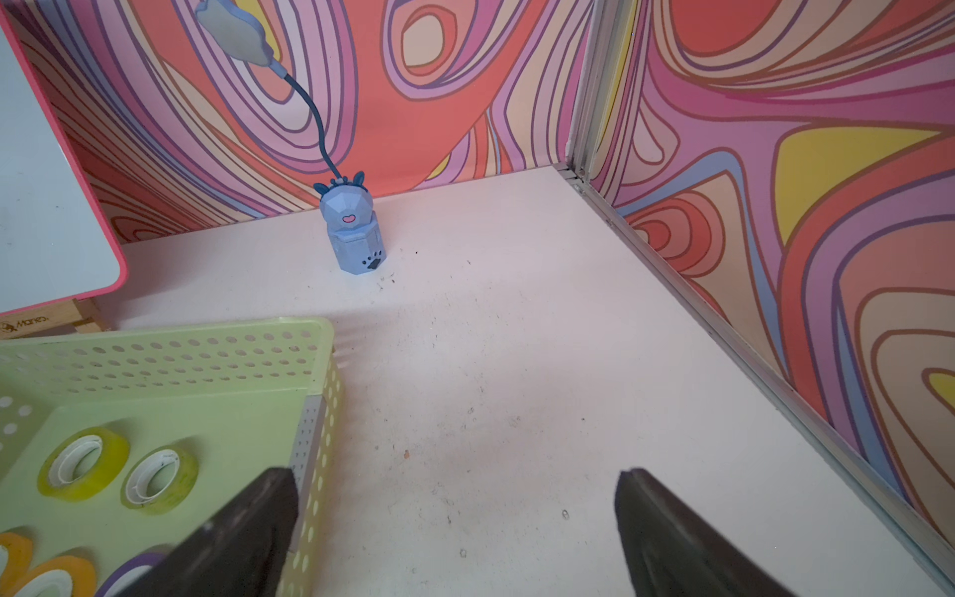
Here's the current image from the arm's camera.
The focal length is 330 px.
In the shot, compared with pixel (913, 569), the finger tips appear higher.
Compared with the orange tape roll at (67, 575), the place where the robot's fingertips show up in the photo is higher.
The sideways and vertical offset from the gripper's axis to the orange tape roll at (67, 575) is 26.9 cm to the left and 17.0 cm down.
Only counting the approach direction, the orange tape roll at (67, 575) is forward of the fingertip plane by 5.9 cm.
